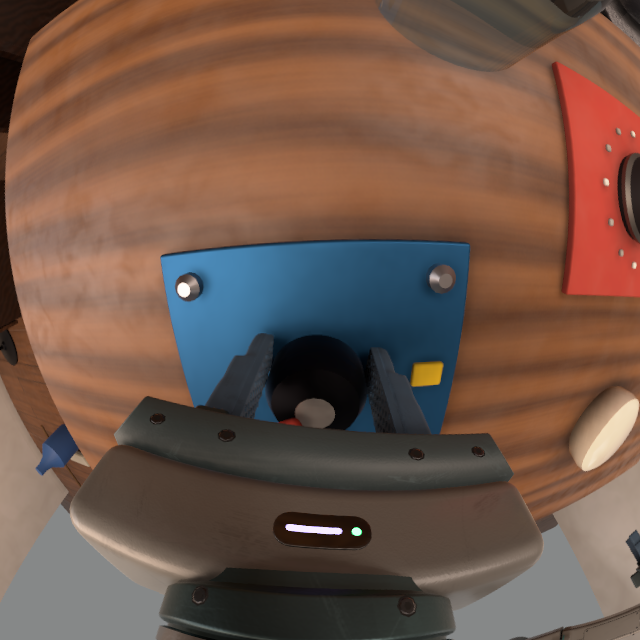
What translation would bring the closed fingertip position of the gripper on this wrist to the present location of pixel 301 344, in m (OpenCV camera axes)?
(-0.010, -0.008, -0.014)

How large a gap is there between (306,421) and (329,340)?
0.04 meters

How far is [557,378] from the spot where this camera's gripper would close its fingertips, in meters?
0.21

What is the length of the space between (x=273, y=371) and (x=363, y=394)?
0.05 metres

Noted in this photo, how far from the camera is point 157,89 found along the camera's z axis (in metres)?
0.11

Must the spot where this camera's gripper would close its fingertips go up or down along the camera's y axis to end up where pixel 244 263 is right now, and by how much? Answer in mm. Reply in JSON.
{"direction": "up", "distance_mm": 51}

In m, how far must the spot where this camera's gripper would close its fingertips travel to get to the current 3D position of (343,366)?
0.03

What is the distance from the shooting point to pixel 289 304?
0.499 feet

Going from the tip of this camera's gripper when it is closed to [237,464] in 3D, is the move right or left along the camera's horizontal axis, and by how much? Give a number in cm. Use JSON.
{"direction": "left", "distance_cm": 1.9}

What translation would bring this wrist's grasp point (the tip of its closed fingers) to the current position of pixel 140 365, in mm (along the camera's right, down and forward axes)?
(-135, 13, 16)

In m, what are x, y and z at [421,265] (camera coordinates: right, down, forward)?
(0.055, -0.029, 0.143)

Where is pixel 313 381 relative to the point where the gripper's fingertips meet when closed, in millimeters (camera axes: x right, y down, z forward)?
(-3, 8, -30)

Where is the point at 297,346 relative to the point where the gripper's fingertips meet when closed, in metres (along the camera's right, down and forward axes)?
(-0.012, -0.007, -0.015)

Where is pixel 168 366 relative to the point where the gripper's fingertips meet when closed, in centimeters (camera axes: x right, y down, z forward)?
(-10.8, 1.2, 1.5)

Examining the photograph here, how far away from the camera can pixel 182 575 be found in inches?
1.22

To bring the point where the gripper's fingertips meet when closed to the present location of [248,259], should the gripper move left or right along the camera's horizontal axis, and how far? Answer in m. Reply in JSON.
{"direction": "left", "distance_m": 0.038}

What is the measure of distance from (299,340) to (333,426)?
0.166ft

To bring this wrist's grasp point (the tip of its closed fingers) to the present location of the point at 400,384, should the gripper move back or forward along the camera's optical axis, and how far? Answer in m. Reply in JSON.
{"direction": "back", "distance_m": 0.040}

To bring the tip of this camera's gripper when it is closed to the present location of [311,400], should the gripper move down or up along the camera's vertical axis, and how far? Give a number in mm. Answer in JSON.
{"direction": "down", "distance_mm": 18}

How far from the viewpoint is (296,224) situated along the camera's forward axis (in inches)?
5.70
